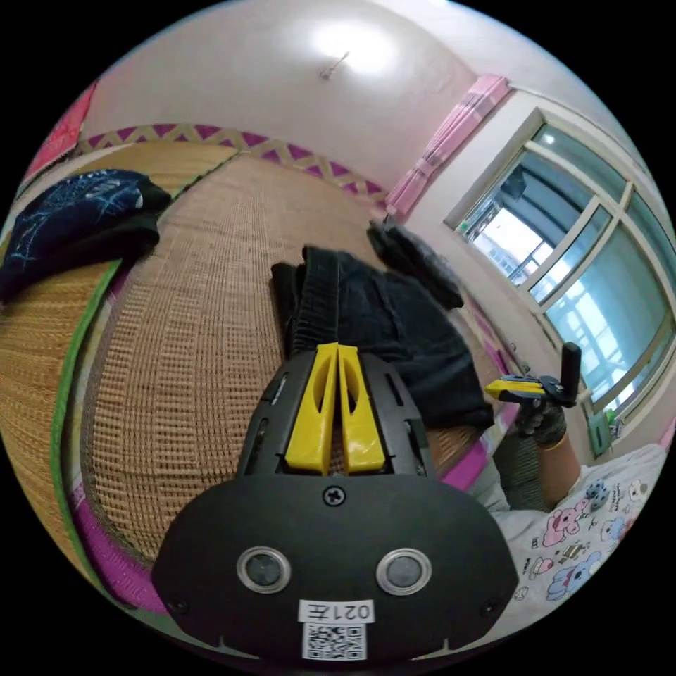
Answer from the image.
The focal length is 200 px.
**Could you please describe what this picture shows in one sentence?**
A fisheye view from a gripper with yellow fingers shows folded dark clothes on woven mats in a room, with a person at the right holding another yellow-tipped gripper.

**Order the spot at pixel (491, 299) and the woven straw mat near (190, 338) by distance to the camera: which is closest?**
The woven straw mat near (190, 338)

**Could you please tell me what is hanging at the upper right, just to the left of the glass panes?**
It is a pink curtain.

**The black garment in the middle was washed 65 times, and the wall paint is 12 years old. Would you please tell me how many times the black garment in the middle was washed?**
65 times

